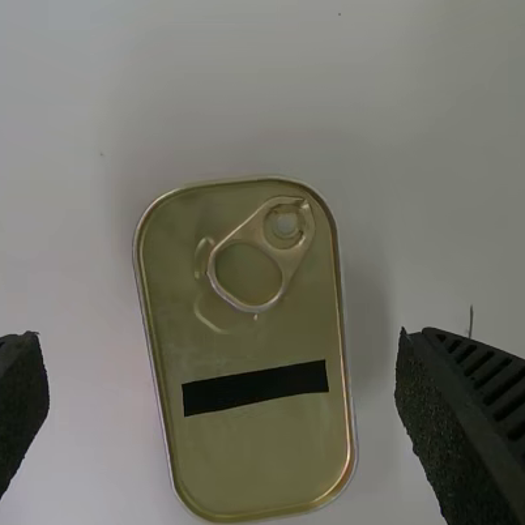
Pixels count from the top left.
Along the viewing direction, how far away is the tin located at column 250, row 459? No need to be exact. About 15 centimeters
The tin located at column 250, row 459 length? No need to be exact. About 10 centimeters
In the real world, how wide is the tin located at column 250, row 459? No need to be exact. About 6 centimeters
